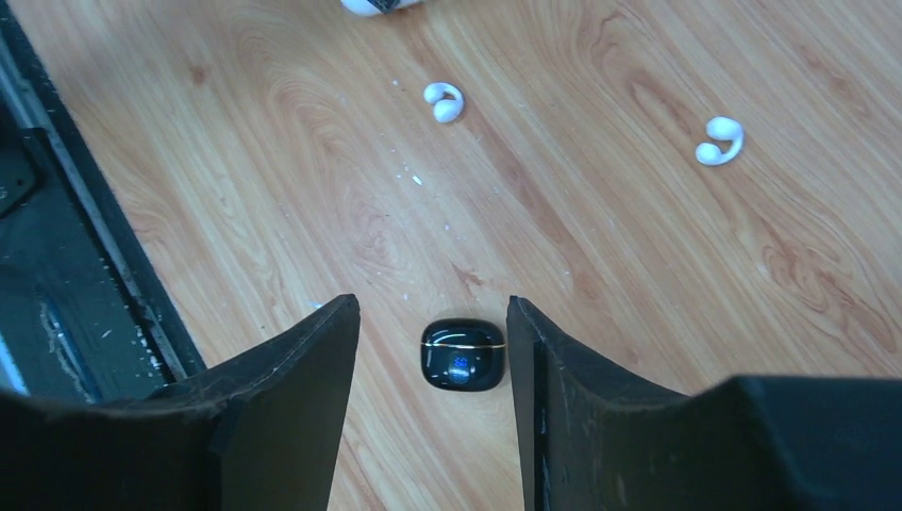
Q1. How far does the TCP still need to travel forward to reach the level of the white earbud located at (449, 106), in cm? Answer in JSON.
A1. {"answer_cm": 17.9}

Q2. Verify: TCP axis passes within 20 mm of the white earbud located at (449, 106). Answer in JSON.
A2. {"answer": false}

